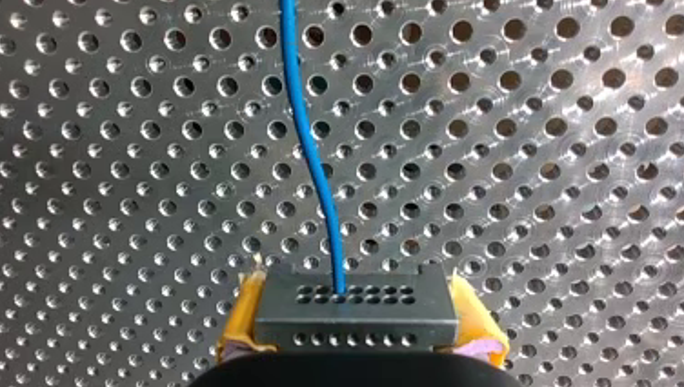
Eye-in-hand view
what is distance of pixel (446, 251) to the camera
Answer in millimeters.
266 mm

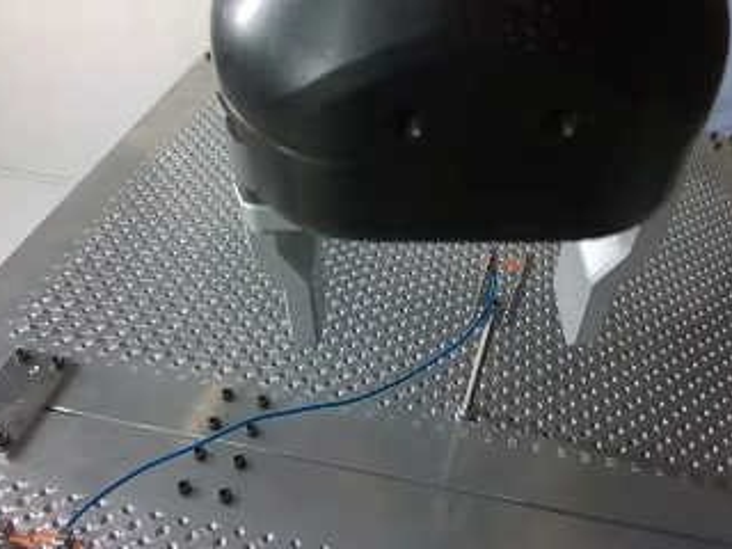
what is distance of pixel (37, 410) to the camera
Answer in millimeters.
543 mm

